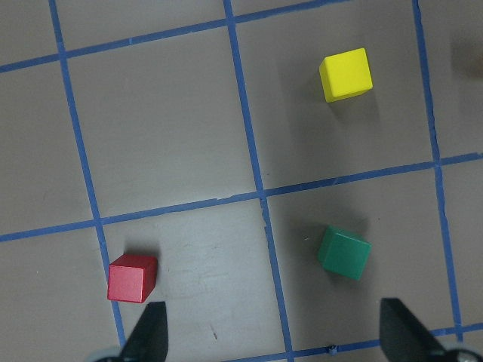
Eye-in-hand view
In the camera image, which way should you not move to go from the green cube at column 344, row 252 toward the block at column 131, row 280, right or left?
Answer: right
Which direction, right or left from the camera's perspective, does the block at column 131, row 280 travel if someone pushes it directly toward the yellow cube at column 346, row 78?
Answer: right
